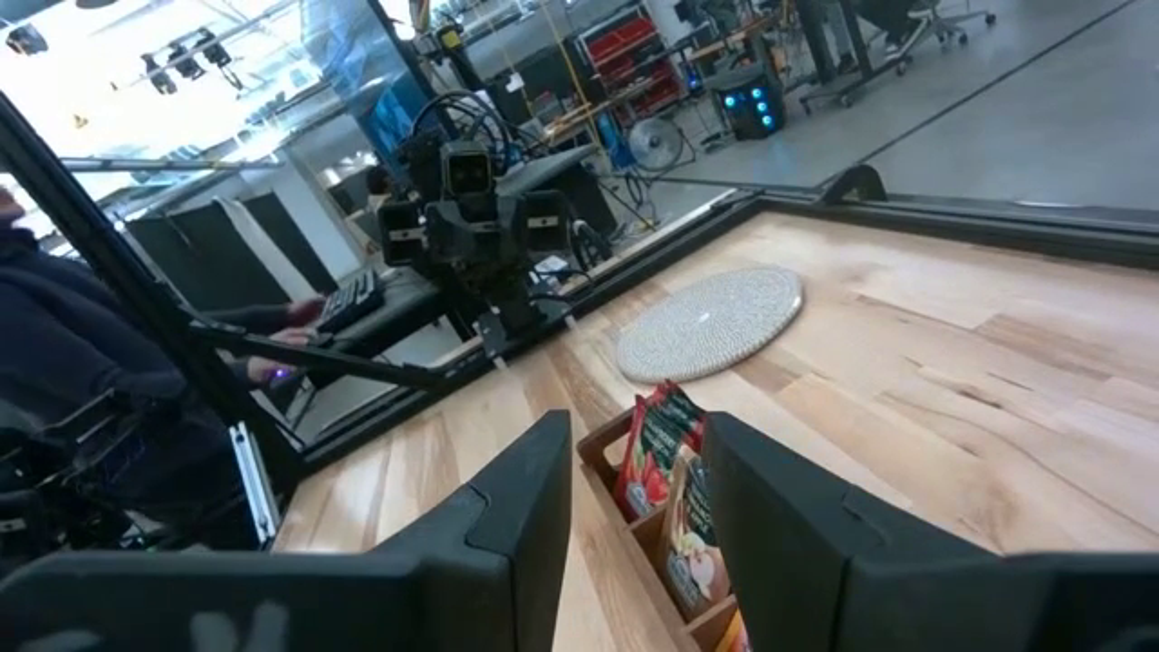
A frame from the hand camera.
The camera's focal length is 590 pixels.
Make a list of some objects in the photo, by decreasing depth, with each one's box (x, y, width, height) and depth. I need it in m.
1. round floor fan: [628, 118, 57, 54], 4.843 m
2. black keyboard: [315, 268, 71, 65], 1.282 m
3. round woven placemat: [618, 266, 184, 118], 0.572 m
4. red green seasoning packet: [614, 382, 92, 140], 0.358 m
5. wooden divided box: [576, 409, 161, 243], 0.319 m

